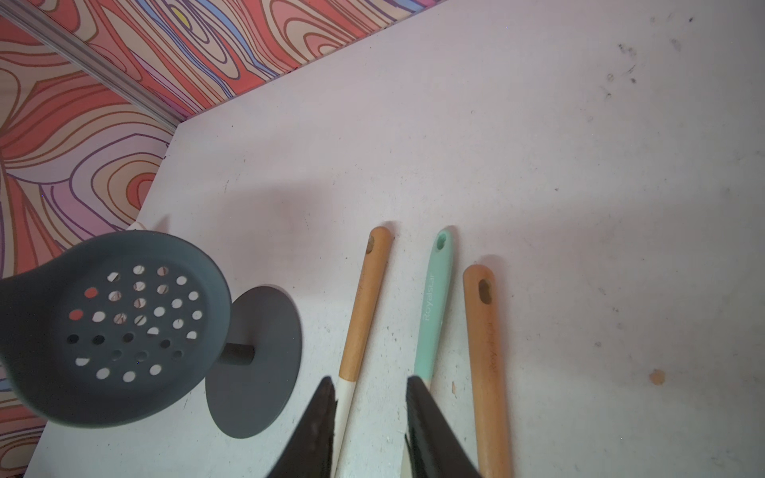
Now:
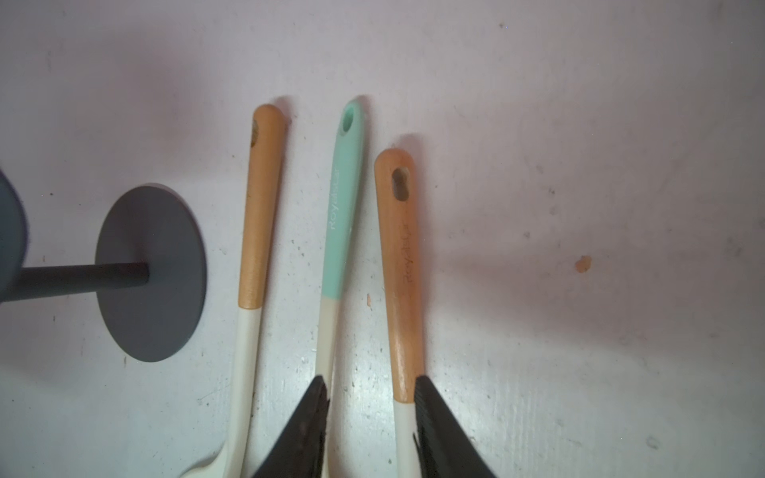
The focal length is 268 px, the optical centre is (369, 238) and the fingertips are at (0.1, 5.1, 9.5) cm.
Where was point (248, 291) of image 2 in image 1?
[350, 364]
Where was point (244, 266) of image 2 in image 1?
[348, 342]
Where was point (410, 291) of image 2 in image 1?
[495, 380]
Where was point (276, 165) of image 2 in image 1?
[382, 268]
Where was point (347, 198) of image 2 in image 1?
[440, 298]
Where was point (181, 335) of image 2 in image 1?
[270, 413]
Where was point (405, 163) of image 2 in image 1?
[488, 276]
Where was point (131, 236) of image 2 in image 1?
[247, 323]
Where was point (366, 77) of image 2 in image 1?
[454, 213]
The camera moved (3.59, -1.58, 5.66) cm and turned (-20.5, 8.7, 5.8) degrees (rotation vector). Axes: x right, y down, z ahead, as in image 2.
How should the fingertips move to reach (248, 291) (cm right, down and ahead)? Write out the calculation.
Match in image 1: (350, 364)
Lens distortion: small
Corrected for the turn = (350, 364) rotated by (20.5, -8.7, -5.8) degrees = (319, 264)
Disparity in x = 319 - 248 = 71 px
Pixels from centre = 319 - 369 = -50 px
Depth = (focal length · move right - pixels from centre · move ahead) / disparity = (268 · 3.59 - (-50) · 5.66) / 71 = (962.12 - (-283)) / 71 = 1245.12 / 71 = 17.5 cm
Right of the camera ≈ -7.9 cm
Down from the camera ≈ 3.2 cm
From the fingertips = (right, down, depth) - fingertips = (-7.9, 3.2, 17.5) - (0.1, 5.1, 9.5) = (-8.0, -1.9, 8.0) cm
Is that point where the fingertips would close? no
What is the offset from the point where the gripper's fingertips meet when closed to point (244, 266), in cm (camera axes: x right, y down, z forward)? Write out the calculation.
Match in image 1: (348, 342)
Lens distortion: small
Corrected for the turn = (348, 342) rotated by (20.5, -8.7, -5.8) degrees = (314, 246)
Disparity in x = 314 - 244 = 70 px
Pixels from centre = 314 - 369 = -55 px
Depth = (focal length · move right - pixels from centre · move ahead) / disparity = (268 · 3.59 - (-55) · 5.66) / 70 = (962.12 - (-311.3)) / 70 = 1273.42 / 70 = 18.2 cm
Right of the camera = (x - centre x) · depth / focal length = (244 - 369) · 18.2 / 268 = -8.5 cm
Down from the camera = (y - centre y) · depth / focal length = (266 - 238) · 18.2 / 268 = 1.9 cm
From the fingertips = (right, down, depth) - fingertips = (-8.5, 1.9, 18.2) - (0.1, 5.1, 9.5) = (-8.6, -3.2, 8.7) cm
Is that point where the fingertips would close? no
